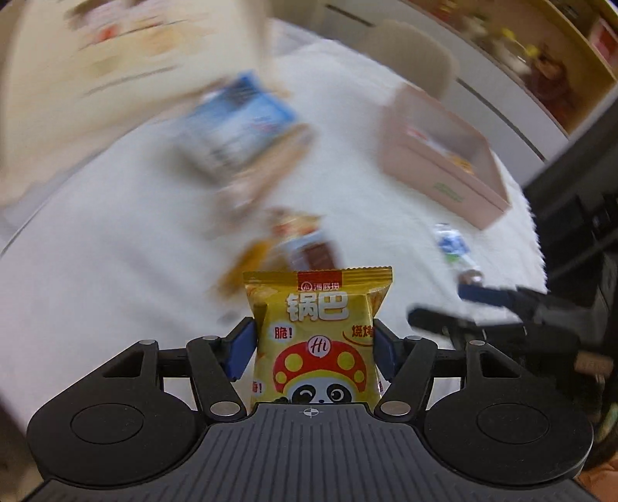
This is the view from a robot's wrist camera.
Q1. 10 inches — is the spot at pixel (x=225, y=326) closer than that to the camera?
A1. yes

Q2. From where this photo was taken, how far away is the spot at pixel (x=476, y=146)?
A2. ~18.2 inches

Q3. camera to the spot at pixel (x=342, y=357) distance pls
A3. ~4.1 inches

